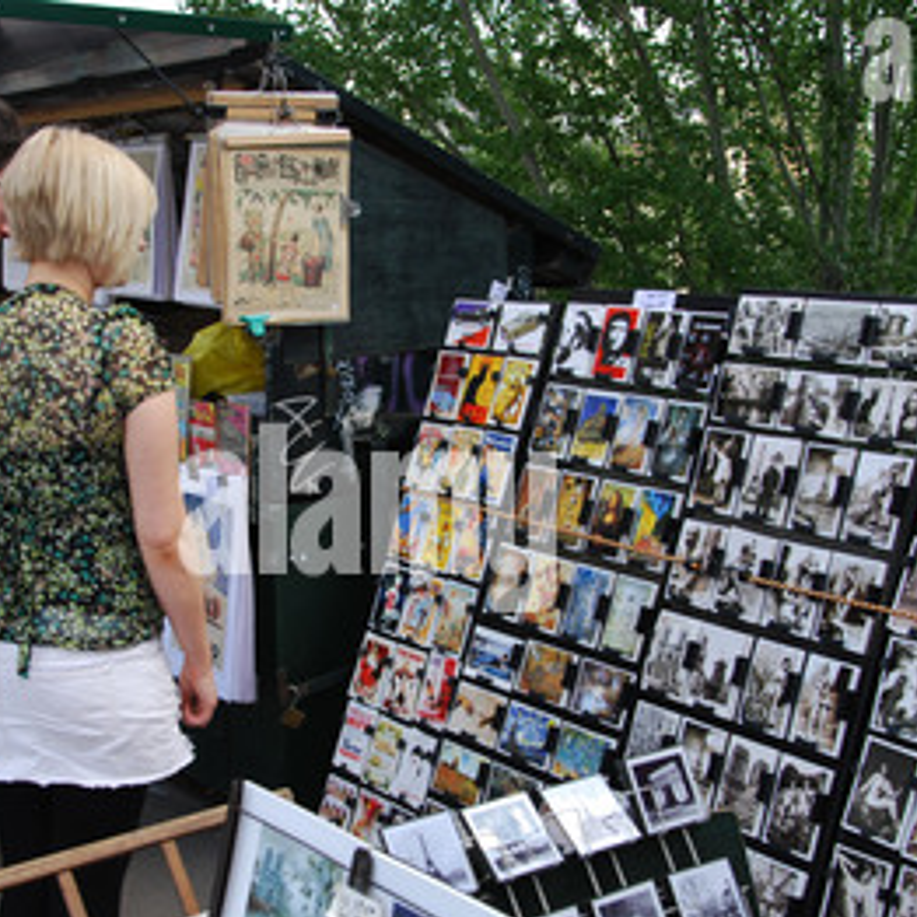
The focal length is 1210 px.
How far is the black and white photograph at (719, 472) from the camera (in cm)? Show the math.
Opposite edges: (730, 430), (710, 512)
Physical size ≈ 19.5 cm
Size in pixels = √((730 - 710)² + (512 - 430)²) = 84 px
Distance = focal length × physical size / size in pixels = 1210 × 19.5 / 84 = 280.9 cm
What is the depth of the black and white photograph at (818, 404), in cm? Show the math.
Opposite edges: (783, 397), (855, 408)
Physical size ≈ 16.0 cm
Size in pixels = √((855 - 783)² + (408 - 397)²) = 73 px
Distance = focal length × physical size / size in pixels = 1210 × 16.0 / 73 = 265.2 cm
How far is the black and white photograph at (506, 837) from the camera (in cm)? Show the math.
Opposite edges: (490, 800), (532, 872)
Physical size ≈ 12.5 cm
Size in pixels = √((532 - 490)² + (872 - 800)²) = 83 px
Distance = focal length × physical size / size in pixels = 1210 × 12.5 / 83 = 182.2 cm
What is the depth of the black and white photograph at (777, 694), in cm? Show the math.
Opposite edges: (785, 645), (761, 733)
Physical size ≈ 20.0 cm
Size in pixels = √((785 - 761)² + (733 - 645)²) = 91 px
Distance = focal length × physical size / size in pixels = 1210 × 20.0 / 91 = 265.9 cm
